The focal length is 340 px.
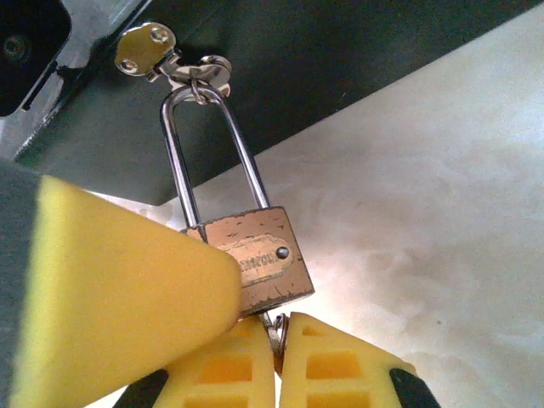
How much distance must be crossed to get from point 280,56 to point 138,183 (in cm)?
10.5

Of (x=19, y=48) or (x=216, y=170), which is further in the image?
(x=216, y=170)

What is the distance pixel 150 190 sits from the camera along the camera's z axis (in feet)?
0.617

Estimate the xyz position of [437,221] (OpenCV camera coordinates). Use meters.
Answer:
(0.055, 0.005, 0.111)

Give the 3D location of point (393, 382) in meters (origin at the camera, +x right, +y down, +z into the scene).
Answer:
(0.022, 0.031, 0.059)

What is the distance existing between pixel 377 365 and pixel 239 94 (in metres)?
0.099

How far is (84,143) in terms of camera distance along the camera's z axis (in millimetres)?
132

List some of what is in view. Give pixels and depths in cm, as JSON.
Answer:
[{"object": "hasp", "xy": [183, 68], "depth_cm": 10.4}, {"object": "key", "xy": [275, 327], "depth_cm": 8.2}, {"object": "padlock", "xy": [255, 259], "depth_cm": 8.6}, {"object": "box", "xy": [357, 68], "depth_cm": 12.2}]

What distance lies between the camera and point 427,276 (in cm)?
11.0

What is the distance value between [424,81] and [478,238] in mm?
61

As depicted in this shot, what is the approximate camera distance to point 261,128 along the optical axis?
148 millimetres

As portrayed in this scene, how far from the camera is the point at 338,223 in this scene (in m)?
0.135

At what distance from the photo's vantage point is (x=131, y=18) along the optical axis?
9.0 centimetres

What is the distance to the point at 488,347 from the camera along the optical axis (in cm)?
9.6

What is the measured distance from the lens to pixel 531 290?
9.2 cm

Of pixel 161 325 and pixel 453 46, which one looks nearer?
pixel 161 325

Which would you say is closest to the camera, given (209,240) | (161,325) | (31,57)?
(161,325)

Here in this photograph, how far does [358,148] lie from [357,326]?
0.069m
